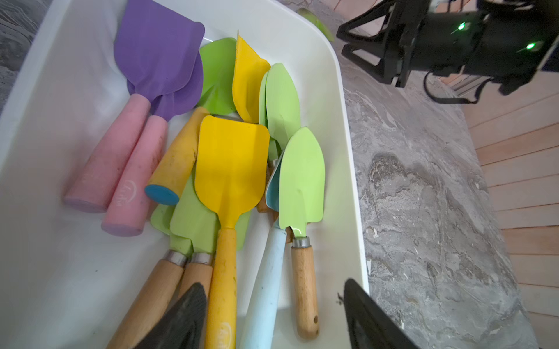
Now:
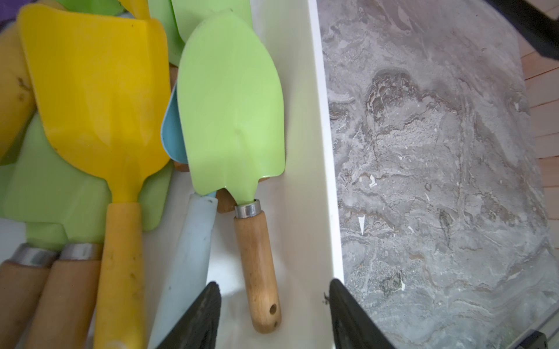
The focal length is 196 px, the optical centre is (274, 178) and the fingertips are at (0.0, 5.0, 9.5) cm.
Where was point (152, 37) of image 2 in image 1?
[258, 134]
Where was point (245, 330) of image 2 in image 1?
[289, 339]
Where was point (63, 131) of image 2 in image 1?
[202, 181]
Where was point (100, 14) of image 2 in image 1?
[225, 115]
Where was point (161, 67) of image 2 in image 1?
[261, 150]
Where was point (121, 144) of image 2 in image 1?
[228, 192]
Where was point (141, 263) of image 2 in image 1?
[236, 272]
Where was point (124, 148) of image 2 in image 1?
[230, 194]
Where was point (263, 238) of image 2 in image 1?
[311, 264]
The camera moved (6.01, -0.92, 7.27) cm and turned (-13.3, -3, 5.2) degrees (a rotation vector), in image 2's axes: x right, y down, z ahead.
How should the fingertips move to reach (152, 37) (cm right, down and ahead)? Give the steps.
In image 1: (258, 134)
Lens distortion: small
With the camera's turn undone = (258, 134) rotated by (13.3, 3, -5.2) degrees = (261, 84)
Parallax in x = 261 − 152 = 109 px
Pixels from centre = 261 − 274 = -13 px
Depth = (focal length × move right − pixels from centre × move ahead) ÷ parallax = (196 × 6.01 − (-13) × 7.27) ÷ 109 = (1177.96 − (-94.51)) ÷ 109 = 1272.47 ÷ 109 = 11.7 cm
Right of the camera ≈ -7.3 cm
Down from the camera ≈ -7.9 cm
Offset = (right, down, depth) − fingertips = (-7.3, -7.9, 11.7) − (0.0, 5.0, 9.5) = (-7.3, -12.9, 2.2) cm
Is that point where the fingertips would close? no
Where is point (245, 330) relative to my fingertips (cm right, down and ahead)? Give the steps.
In image 1: (289, 339)
Lens distortion: small
With the camera's turn undone = (289, 339) rotated by (13.3, 3, -5.2) degrees = (307, 273)
Parallax in x = 307 − 245 = 62 px
Pixels from centre = 307 − 274 = 33 px
Depth = (focal length × move right − pixels from centre × move ahead) ÷ parallax = (196 × 6.01 − 33 × 7.27) ÷ 62 = (1177.96 − 239.91) ÷ 62 = 938.05 ÷ 62 = 15.1 cm
Right of the camera ≈ -2.3 cm
Down from the camera ≈ 11.0 cm
Offset = (right, down, depth) − fingertips = (-2.3, 11.0, 15.1) − (0.0, 5.0, 9.5) = (-2.3, 6.0, 5.6) cm
Is that point where the fingertips would close? no
